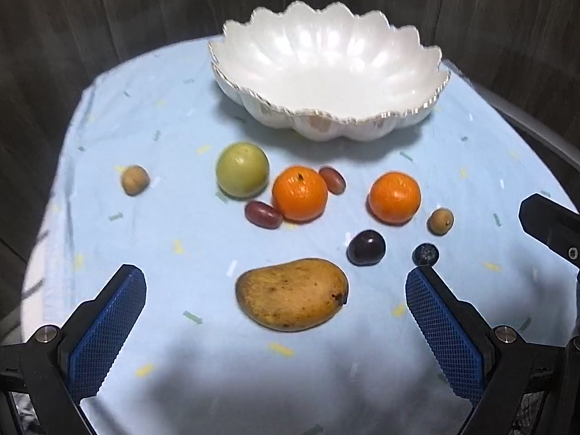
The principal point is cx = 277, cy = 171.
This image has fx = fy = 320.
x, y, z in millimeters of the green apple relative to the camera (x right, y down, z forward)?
(-27, -8, 261)

